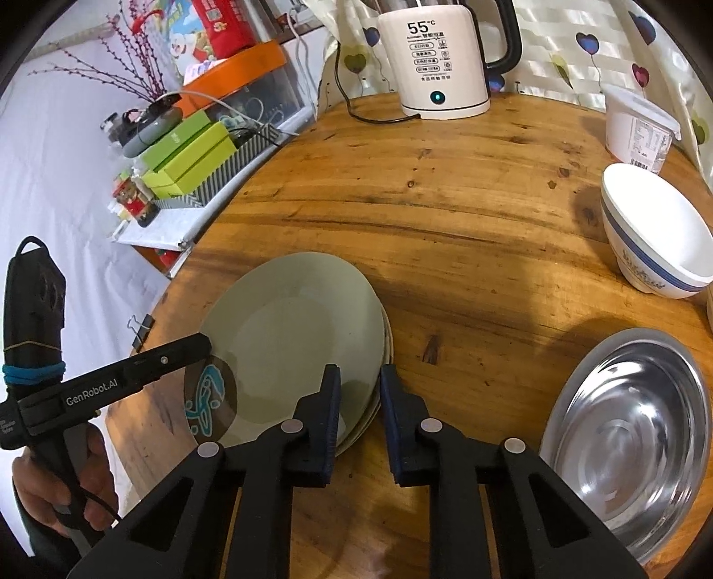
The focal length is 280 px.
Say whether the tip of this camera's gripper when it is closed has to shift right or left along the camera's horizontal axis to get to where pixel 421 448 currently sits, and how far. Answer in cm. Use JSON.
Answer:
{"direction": "right", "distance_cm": 1.8}

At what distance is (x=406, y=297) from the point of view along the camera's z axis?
182mm

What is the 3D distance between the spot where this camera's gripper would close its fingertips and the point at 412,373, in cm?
4.1

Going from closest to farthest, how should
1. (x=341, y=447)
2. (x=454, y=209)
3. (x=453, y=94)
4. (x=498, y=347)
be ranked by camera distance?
1. (x=341, y=447)
2. (x=498, y=347)
3. (x=454, y=209)
4. (x=453, y=94)

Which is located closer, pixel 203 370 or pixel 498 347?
pixel 498 347

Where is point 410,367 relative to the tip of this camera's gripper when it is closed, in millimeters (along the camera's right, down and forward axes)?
(31, 2, 28)

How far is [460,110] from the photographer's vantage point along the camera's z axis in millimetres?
293

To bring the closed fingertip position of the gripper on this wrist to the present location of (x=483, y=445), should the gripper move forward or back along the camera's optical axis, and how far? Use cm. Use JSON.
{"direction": "back", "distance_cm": 5.9}

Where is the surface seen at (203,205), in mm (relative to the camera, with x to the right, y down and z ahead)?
(-265, -168, 401)

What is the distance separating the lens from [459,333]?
0.515ft

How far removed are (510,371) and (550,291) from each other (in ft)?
0.21

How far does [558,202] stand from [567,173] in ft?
0.20

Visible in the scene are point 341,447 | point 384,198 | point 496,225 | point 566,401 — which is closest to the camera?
point 566,401

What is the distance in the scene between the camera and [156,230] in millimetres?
461

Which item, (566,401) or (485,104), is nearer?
(566,401)

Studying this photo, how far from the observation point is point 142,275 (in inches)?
33.58

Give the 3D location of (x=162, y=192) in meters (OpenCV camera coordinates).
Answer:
(-0.420, -0.240, 0.450)

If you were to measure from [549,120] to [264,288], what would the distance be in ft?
1.41

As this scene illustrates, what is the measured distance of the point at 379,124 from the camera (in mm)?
352

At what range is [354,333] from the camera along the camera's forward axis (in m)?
0.14

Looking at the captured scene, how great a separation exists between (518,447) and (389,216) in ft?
0.67

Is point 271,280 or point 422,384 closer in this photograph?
point 422,384

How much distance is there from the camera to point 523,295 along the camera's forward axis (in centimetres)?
15.4

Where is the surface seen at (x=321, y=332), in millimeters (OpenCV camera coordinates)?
(-20, 18, 158)

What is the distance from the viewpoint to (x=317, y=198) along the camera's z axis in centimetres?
28.2

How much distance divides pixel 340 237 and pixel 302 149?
0.24 metres

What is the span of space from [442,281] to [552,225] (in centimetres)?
10.9
